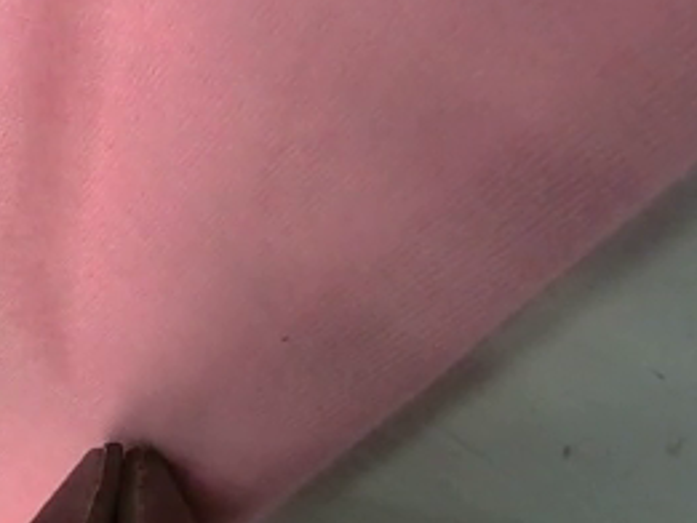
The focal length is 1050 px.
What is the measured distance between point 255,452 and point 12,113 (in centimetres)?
5.0

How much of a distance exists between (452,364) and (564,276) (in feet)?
0.054

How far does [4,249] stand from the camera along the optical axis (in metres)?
0.132

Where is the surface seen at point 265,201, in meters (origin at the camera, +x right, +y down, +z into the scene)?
(-0.009, -0.006, 0.107)

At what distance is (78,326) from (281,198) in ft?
0.140

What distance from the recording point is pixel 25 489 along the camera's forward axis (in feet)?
0.532

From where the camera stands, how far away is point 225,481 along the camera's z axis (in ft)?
0.429

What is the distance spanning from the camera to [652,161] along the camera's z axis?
0.274 feet

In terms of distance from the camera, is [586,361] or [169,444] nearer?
[586,361]

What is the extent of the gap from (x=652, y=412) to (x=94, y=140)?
65 mm

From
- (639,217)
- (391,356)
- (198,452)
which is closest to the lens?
(639,217)

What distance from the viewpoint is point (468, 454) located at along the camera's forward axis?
10.7 centimetres

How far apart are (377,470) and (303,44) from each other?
0.156ft

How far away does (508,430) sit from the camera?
4.04 inches

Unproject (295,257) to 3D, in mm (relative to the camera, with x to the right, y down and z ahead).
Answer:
(-6, 0, 109)

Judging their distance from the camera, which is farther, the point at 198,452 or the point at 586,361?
the point at 198,452

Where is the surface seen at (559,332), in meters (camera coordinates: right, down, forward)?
(0.018, 0.006, 0.094)

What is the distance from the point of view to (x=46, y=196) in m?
0.125

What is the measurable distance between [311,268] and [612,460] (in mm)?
34

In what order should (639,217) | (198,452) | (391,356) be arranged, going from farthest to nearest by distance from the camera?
(198,452)
(391,356)
(639,217)

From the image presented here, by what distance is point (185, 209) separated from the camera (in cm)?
11.4

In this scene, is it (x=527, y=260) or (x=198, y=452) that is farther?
(x=198, y=452)

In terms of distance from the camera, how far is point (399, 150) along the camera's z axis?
0.096 meters
